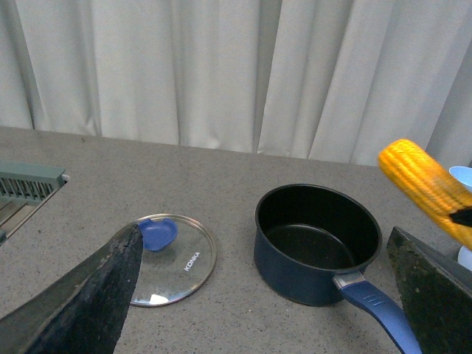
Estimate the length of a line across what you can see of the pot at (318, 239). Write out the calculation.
Real size ≈ 14.4 cm
Edges: (326, 304), (369, 213)
Size in pixels = √((369 - 326)² + (304 - 213)²) = 101 px
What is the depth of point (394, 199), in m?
0.604
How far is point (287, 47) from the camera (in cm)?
57.2
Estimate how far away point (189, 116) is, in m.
0.703
